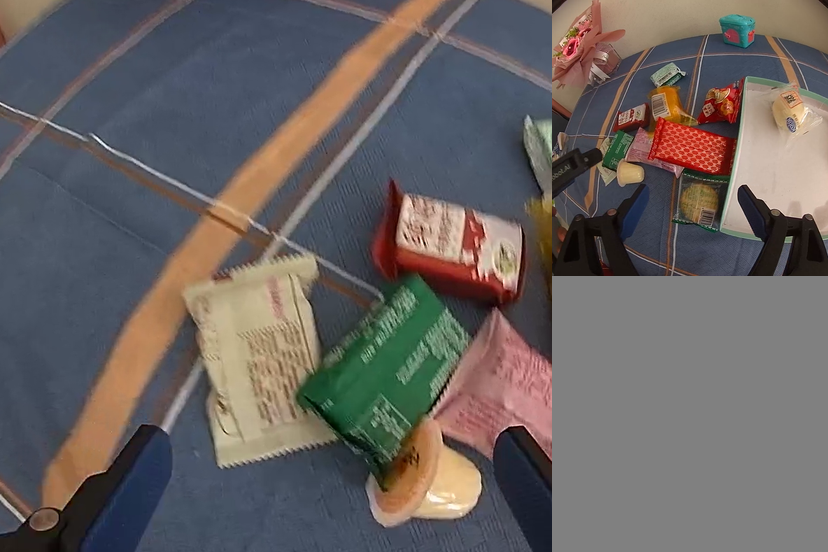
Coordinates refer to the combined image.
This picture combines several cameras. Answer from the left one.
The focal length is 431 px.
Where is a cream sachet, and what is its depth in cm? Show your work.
Location: (257, 364)
Edge pixels: (247, 265), (284, 453)
Size in the image = sqrt((284 - 247)^2 + (453 - 265)^2) = 192 px
Actual size ≈ 8.8 cm
Depth = focal length * actual size / size in the image = 431 * 8.8 / 192 = 19.8 cm
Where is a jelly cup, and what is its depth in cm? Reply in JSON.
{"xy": [426, 482], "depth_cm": 14.6}
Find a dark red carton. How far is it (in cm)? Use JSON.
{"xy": [453, 245], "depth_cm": 19.6}
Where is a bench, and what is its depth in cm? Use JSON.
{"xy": [65, 223], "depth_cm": 22.4}
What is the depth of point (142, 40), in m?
0.289
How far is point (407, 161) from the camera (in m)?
0.239
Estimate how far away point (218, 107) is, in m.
0.255
